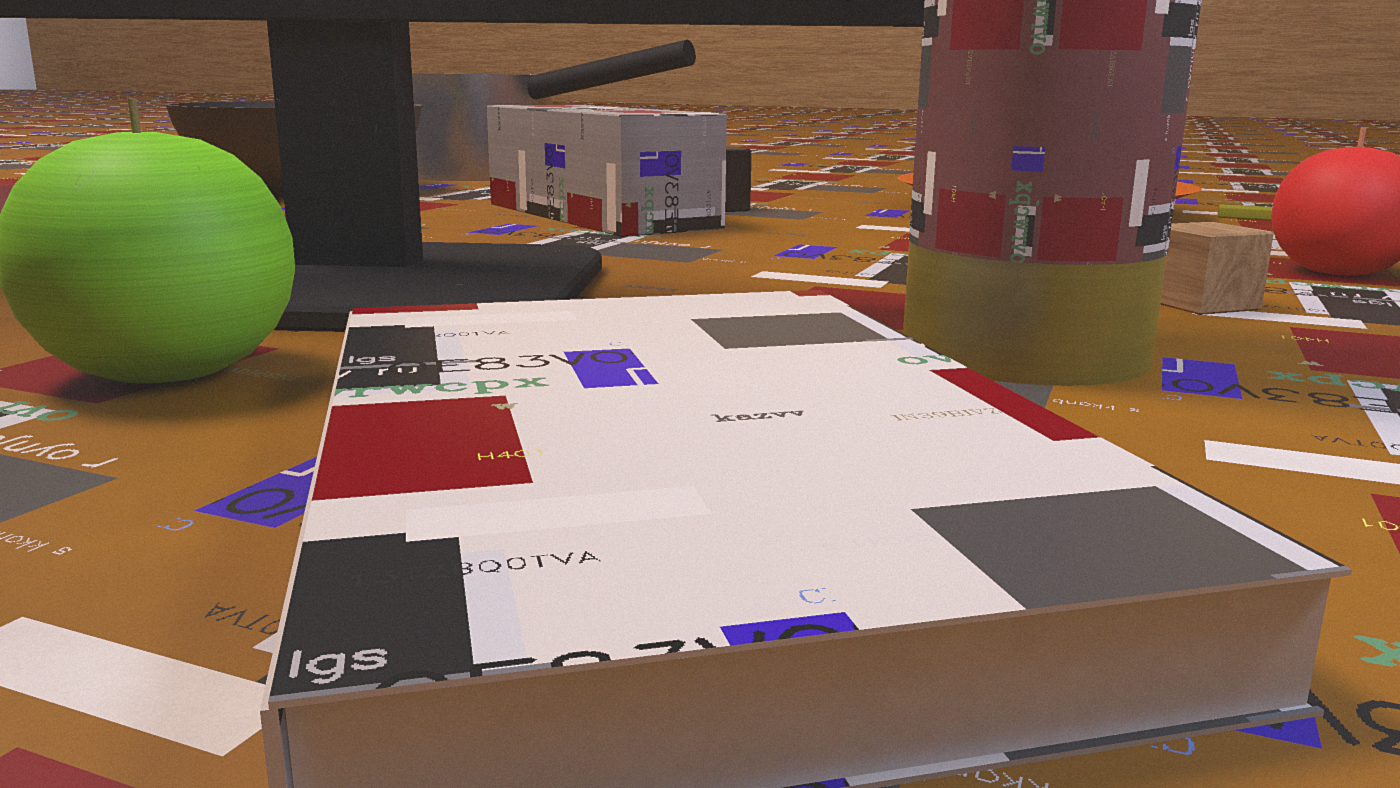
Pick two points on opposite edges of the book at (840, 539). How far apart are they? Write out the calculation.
Actual size ≈ 15.9 cm
Opposite edges: (299, 539), (1292, 539)
Apparent size = 1292 − 299 = 993 px
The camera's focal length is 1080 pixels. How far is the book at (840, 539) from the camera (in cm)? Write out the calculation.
Depth = focal length × actual size ÷ apparent size = 1080 × 15.9 ÷ 993 = 17.3 cm
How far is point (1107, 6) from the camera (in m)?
0.322
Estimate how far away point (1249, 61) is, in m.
3.073
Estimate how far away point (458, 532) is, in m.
0.174
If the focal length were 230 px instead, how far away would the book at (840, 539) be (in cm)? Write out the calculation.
Depth = focal length × actual size ÷ apparent size = 230 × 15.9 ÷ 993 = 3.7 cm
